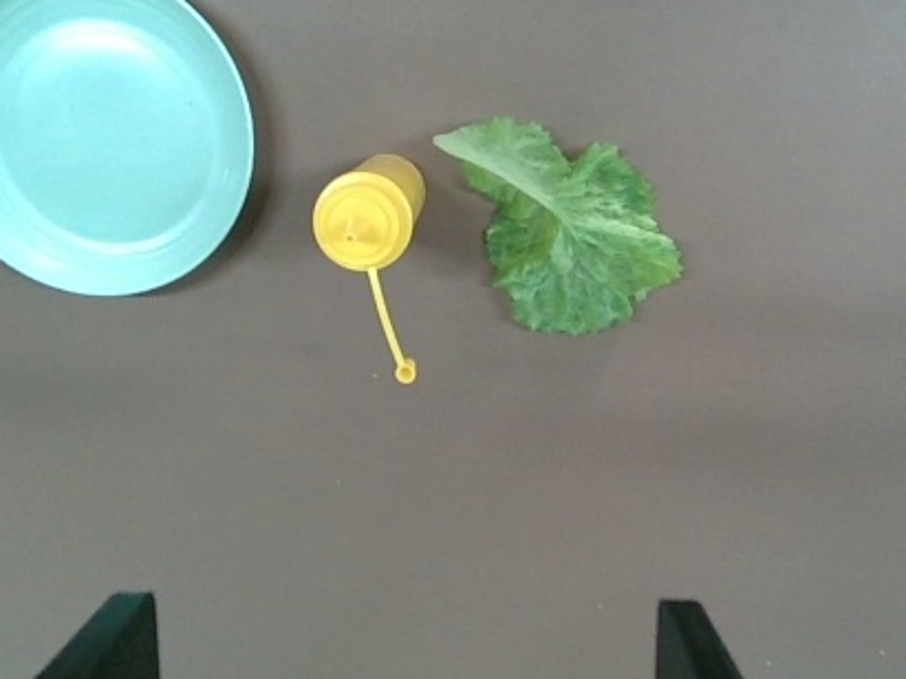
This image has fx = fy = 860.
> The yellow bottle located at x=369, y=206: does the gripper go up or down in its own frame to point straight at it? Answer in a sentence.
In the gripper's own frame, the vertical direction toward the yellow bottle located at x=369, y=206 is up.
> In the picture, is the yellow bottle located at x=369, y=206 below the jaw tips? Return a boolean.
False.
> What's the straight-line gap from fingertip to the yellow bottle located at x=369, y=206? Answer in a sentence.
From the end effector fingertips to the yellow bottle located at x=369, y=206 it is 25.6 cm.
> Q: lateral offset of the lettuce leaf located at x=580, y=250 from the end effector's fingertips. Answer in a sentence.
The lateral offset of the lettuce leaf located at x=580, y=250 from the gripper fingertips is 8.3 cm to the right.
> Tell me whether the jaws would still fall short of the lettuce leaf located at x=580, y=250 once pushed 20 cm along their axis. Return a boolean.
True
